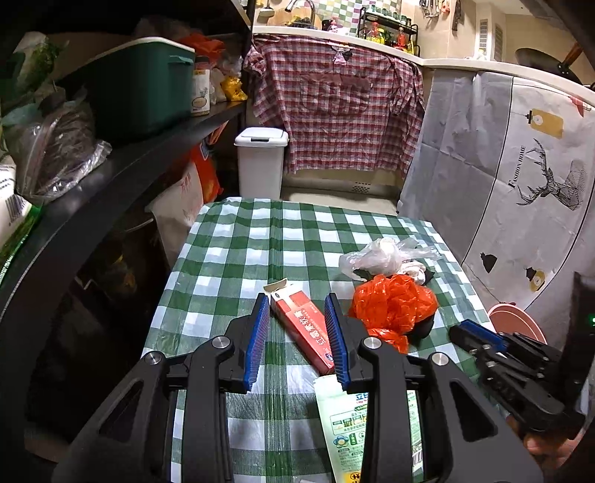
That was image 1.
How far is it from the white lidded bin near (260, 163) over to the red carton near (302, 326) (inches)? 28.2 inches
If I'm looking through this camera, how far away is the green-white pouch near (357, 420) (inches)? 5.2 inches
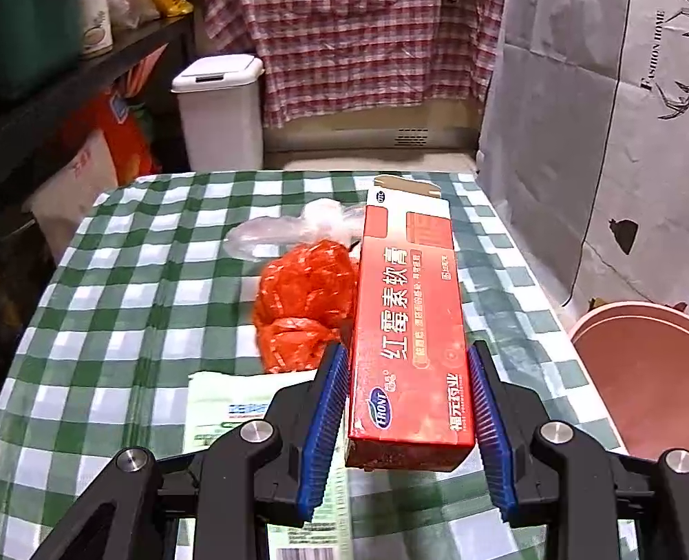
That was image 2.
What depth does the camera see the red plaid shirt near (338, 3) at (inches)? 35.8 inches
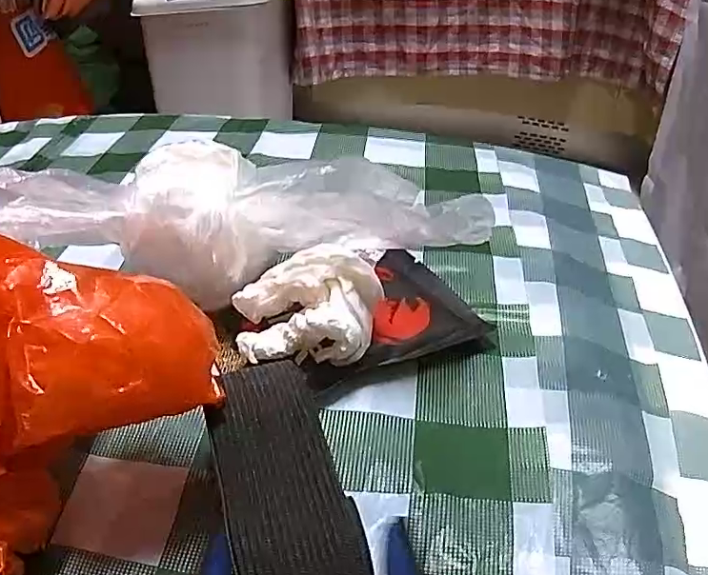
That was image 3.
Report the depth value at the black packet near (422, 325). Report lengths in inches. 7.7 inches
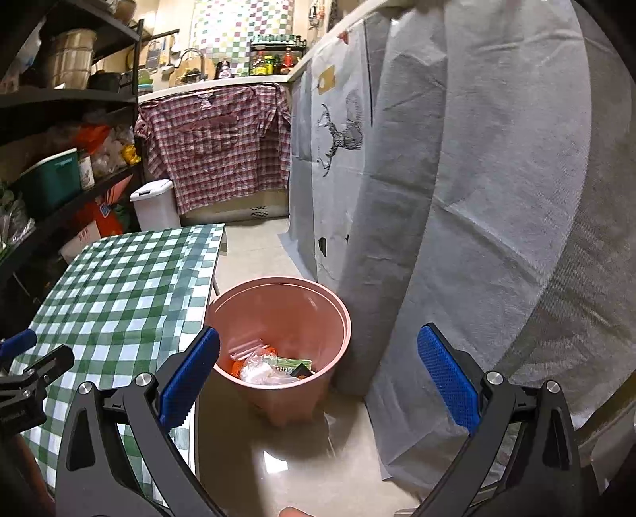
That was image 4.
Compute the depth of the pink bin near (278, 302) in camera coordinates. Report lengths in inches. 19.8 inches
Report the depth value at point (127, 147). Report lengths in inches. 34.2 inches
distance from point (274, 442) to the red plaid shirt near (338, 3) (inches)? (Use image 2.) 43.4 inches
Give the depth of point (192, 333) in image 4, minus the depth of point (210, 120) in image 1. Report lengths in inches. -5.3 inches
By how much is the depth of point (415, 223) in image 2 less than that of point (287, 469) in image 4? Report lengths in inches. 8.7 inches
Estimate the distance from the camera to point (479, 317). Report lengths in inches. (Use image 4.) 8.0 inches
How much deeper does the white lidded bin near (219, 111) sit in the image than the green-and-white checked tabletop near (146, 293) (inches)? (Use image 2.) 19.9 inches
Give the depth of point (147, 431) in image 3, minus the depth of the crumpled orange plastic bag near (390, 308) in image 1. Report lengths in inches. -1.3 inches
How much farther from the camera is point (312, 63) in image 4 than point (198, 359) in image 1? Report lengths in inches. 18.1 inches
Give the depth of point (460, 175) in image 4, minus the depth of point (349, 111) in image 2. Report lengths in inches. -37.3 inches
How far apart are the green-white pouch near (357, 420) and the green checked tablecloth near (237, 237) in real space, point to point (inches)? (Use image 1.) 11.7 inches
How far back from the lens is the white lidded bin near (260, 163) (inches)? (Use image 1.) 31.9 inches
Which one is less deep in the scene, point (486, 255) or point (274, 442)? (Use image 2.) point (274, 442)
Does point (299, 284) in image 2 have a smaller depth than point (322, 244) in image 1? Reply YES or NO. YES
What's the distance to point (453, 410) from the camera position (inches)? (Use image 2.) 4.2 inches
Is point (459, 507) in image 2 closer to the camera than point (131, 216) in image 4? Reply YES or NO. YES
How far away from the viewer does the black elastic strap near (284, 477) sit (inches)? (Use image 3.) 4.6 inches
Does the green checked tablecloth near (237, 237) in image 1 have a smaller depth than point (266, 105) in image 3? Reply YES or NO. YES
